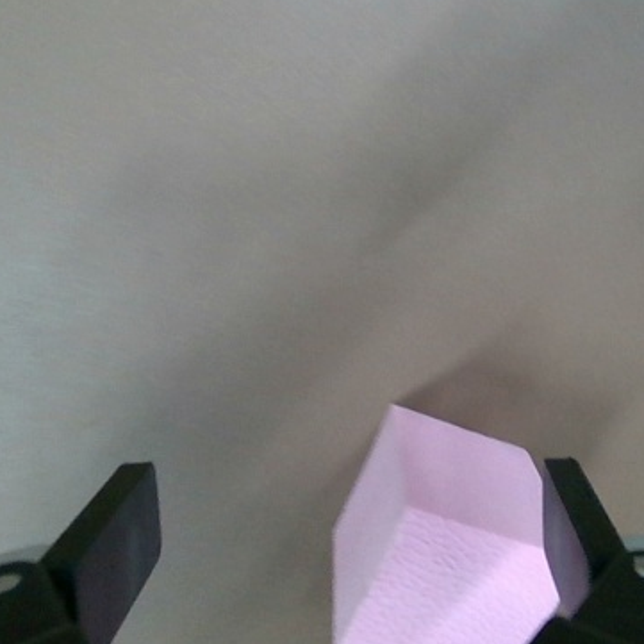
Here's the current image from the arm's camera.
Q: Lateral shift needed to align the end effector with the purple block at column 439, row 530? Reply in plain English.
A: The TCP must translate sideways to align with the purple block at column 439, row 530, by 2.3 cm right.
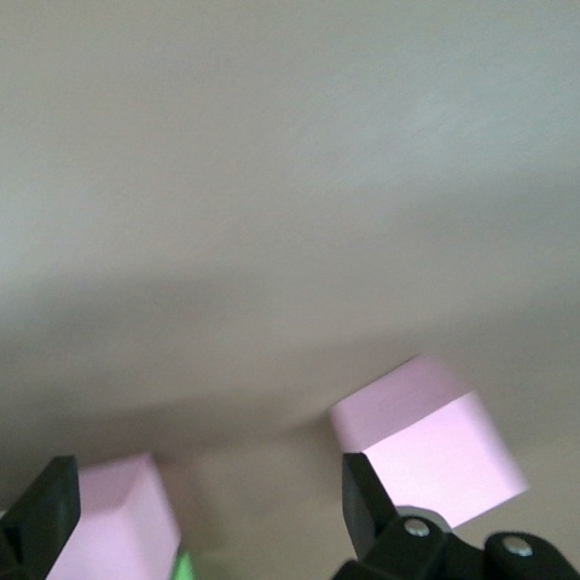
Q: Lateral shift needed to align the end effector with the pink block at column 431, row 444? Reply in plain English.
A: The TCP must translate sideways to align with the pink block at column 431, row 444, by 10.0 cm right.
